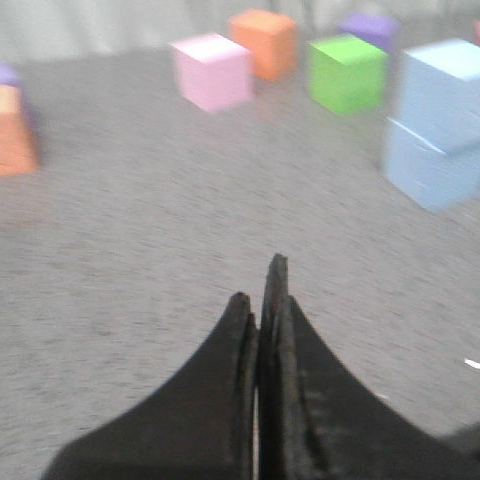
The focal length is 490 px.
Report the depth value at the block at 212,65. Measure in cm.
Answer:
Approximately 54.2 cm.
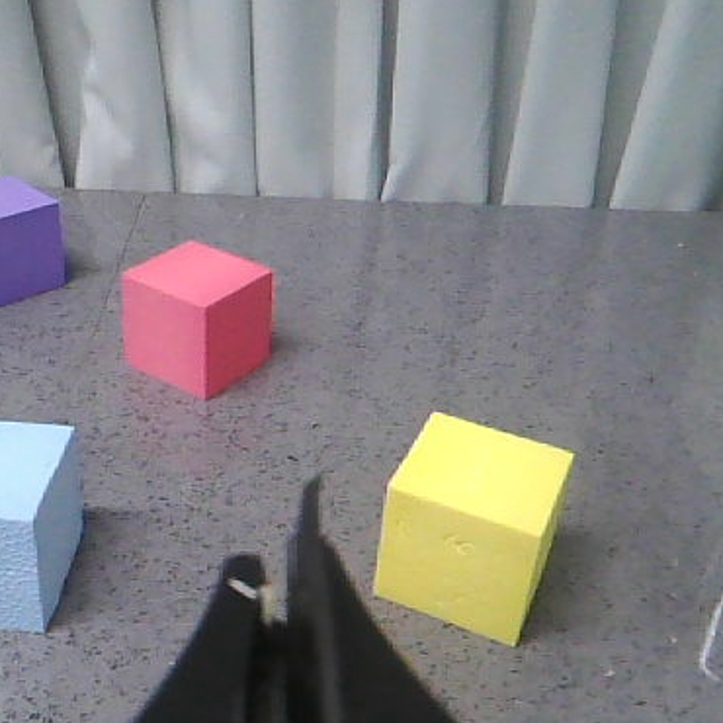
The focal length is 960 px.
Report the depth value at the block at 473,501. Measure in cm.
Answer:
Approximately 37.3 cm.
